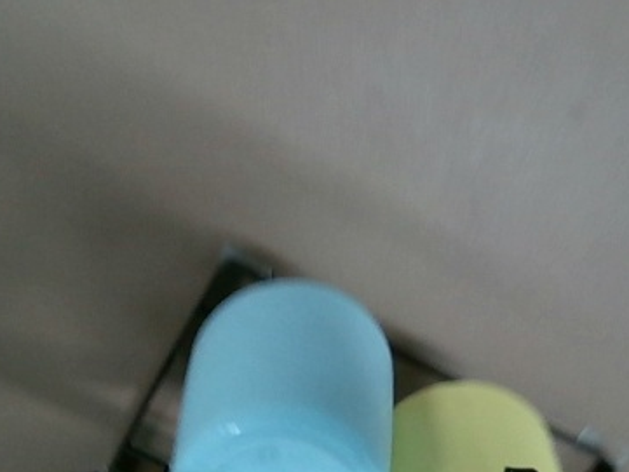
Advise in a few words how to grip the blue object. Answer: Gently, around its sides.
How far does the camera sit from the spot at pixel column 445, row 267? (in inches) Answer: 13
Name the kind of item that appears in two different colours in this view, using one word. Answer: Cups
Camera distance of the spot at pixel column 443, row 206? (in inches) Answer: 13
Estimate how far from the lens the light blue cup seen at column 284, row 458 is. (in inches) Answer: 7
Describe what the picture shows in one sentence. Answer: A light blue cup-like object and a yellow-green one sit at a dark-edged rack or frame against a plain greyish-beige surface, in a slightly blurry view.
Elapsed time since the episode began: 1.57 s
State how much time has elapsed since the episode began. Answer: 1.57 seconds have elapsed since the episode began.
